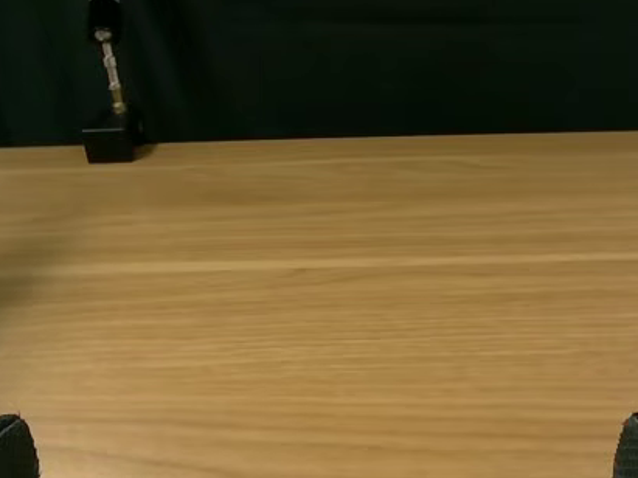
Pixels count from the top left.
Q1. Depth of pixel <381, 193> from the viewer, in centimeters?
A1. 50.9 cm

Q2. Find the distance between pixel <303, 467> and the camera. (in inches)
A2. 10.9 in

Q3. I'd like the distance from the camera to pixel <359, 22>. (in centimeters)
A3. 66.4 cm

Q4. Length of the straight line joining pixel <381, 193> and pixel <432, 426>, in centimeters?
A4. 25.1 cm

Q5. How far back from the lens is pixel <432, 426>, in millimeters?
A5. 295 mm

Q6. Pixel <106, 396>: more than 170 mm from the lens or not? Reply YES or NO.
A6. YES

